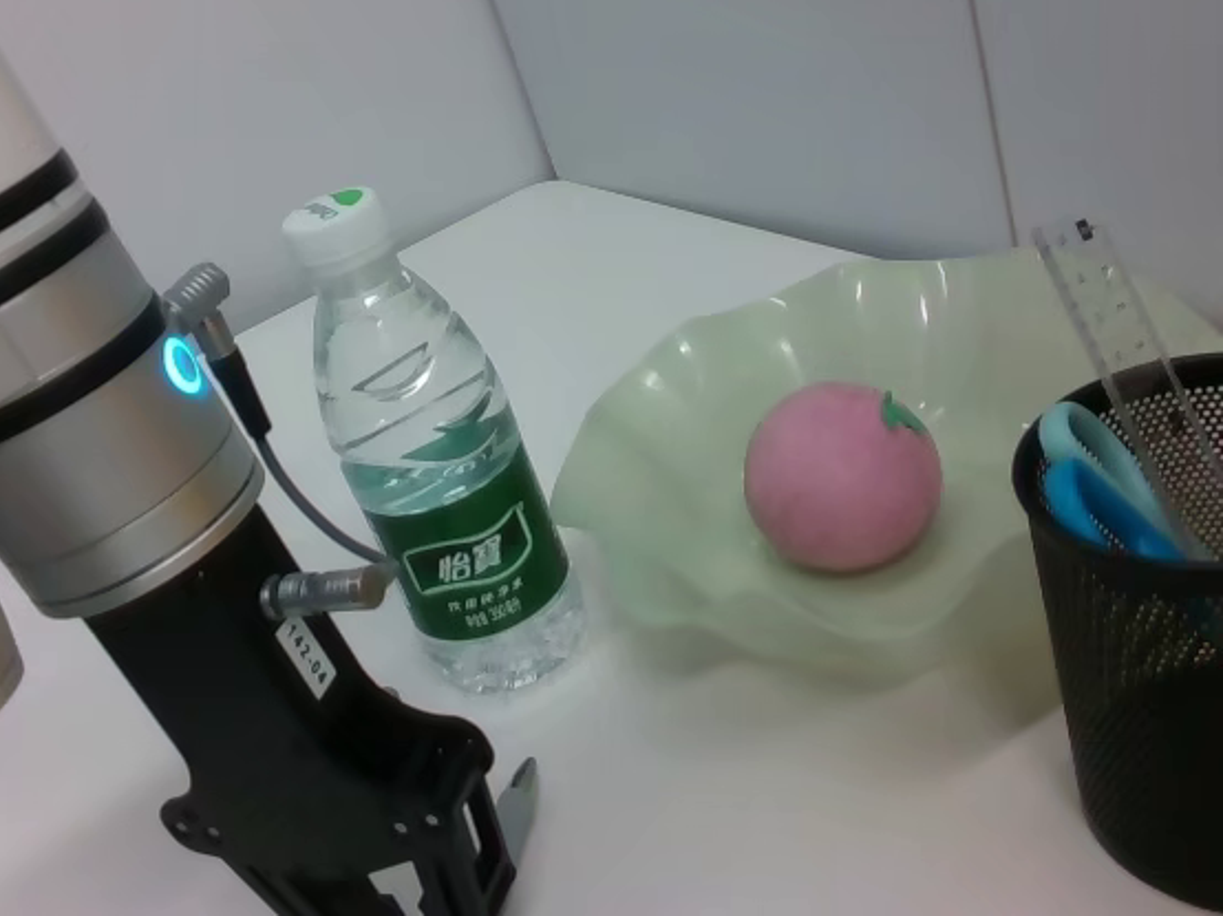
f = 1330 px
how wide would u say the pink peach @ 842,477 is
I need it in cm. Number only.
6.3
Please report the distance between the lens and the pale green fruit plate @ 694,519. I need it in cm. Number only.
48.5
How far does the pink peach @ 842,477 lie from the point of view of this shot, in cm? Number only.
42.8
